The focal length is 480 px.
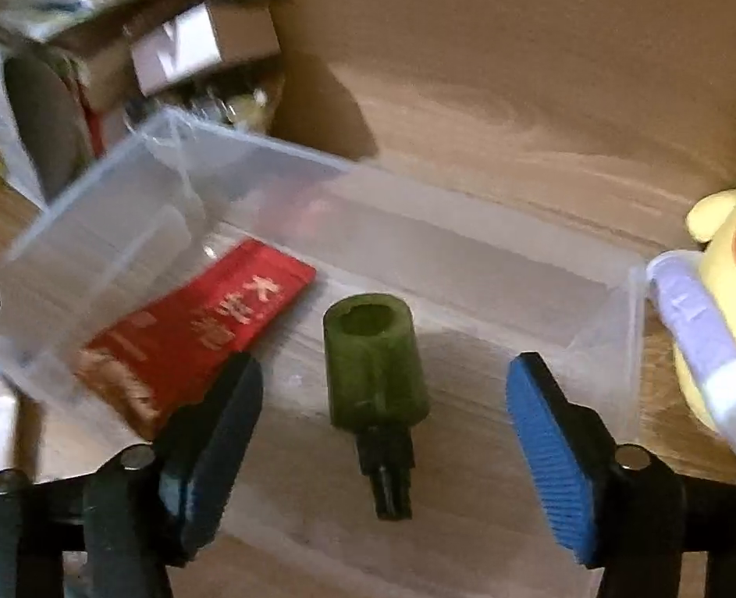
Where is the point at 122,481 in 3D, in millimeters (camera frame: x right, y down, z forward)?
(-41, 31, 69)

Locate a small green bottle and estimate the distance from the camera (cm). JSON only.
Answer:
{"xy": [375, 374], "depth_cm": 19.6}

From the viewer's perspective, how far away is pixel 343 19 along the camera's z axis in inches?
10.64

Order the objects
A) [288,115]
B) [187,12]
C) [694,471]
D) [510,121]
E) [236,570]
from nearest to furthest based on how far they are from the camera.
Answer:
[236,570] < [694,471] < [187,12] < [510,121] < [288,115]

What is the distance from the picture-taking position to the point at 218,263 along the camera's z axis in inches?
10.42

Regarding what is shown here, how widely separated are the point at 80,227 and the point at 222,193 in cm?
8.9

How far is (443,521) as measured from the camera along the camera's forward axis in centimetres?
19.3

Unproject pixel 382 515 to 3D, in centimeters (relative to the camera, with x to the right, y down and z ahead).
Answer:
(0.6, 9.0, 18.5)

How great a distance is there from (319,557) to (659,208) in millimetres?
288

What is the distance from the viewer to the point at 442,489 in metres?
0.204

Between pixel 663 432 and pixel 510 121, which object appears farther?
pixel 510 121

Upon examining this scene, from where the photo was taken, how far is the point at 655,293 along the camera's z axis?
207 millimetres

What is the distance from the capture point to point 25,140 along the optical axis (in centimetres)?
24.2

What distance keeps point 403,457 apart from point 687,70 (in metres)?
0.250

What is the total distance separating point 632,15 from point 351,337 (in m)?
0.223

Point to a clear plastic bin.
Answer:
(133,210)

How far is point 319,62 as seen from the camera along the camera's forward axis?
0.302 m

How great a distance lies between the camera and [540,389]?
3.86 inches

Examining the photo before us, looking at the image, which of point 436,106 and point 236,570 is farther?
point 436,106

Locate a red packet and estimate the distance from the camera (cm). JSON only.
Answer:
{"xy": [204, 327], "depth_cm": 23.1}
